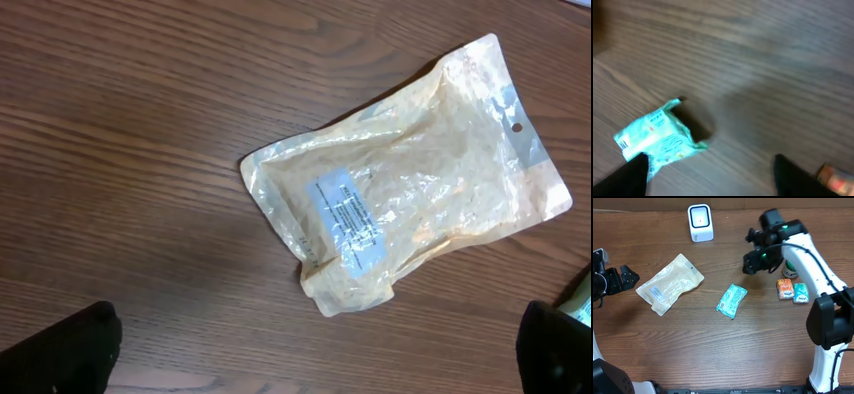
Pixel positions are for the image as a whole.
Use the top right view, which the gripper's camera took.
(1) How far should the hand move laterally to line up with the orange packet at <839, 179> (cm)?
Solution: Right by 11.7 cm.
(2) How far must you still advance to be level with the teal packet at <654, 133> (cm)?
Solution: 8.7 cm.
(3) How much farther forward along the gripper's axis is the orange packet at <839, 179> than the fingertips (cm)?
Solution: 4.6 cm.
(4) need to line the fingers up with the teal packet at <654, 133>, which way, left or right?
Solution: Left.
